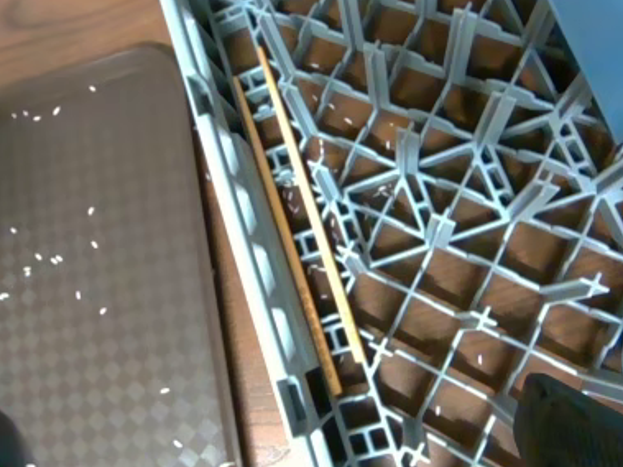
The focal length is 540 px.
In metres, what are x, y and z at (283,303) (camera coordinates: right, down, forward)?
(-0.018, 0.042, 0.325)

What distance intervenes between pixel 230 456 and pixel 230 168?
0.668 feet

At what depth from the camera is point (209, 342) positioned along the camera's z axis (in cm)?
38.9

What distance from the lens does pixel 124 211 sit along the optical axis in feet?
1.372

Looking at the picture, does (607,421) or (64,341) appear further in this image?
(64,341)

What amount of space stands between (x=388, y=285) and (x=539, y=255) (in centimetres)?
9.6

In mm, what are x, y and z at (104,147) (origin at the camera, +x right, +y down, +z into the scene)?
(-175, -73, 431)

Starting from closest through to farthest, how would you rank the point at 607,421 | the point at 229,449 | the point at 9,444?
the point at 607,421 → the point at 229,449 → the point at 9,444

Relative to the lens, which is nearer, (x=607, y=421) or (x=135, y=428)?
(x=607, y=421)

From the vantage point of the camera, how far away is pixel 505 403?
34.0 cm

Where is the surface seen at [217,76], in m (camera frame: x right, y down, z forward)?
(-0.068, -0.113, 0.377)

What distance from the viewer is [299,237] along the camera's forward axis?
378 millimetres

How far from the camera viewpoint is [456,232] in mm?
368

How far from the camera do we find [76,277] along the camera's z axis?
41.6cm

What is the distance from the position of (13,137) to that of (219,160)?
0.851 feet

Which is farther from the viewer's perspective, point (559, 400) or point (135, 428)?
point (135, 428)

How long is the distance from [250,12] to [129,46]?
114 mm

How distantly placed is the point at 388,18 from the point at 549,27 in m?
0.107

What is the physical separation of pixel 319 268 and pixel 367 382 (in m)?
0.081

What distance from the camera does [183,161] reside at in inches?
16.41

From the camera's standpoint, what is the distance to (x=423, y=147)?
0.379 m

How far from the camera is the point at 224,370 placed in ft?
1.246

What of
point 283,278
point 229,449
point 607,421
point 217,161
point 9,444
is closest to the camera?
point 607,421
